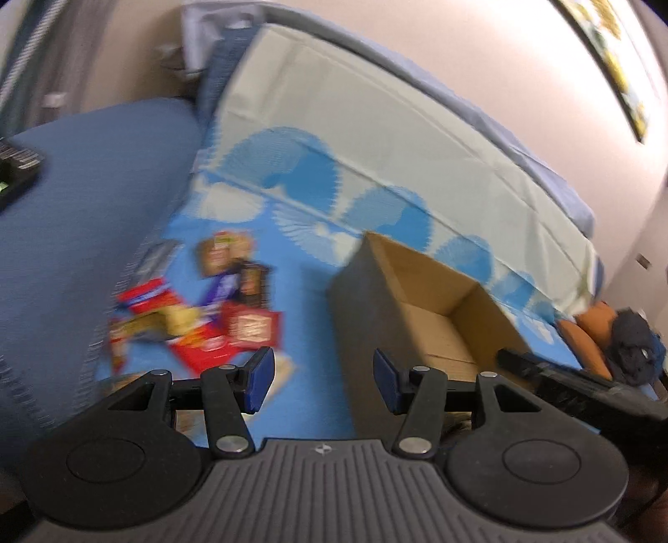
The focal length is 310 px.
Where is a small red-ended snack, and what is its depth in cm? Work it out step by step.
Pixel: (249, 328)
Opposite edges: (249, 349), (251, 307)
Span in the image = √((251 - 249)² + (349 - 307)²) = 42 px
Real span ≈ 5.0 cm
Distance from the camera = focal length × real span / span in the image = 310 × 5.0 / 42 = 36.9 cm
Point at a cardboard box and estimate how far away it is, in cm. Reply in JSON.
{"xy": [395, 300], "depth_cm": 33.5}
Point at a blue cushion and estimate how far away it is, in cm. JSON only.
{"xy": [112, 183], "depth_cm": 21.9}
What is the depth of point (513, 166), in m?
0.79
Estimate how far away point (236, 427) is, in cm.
6.5
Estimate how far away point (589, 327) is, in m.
1.02
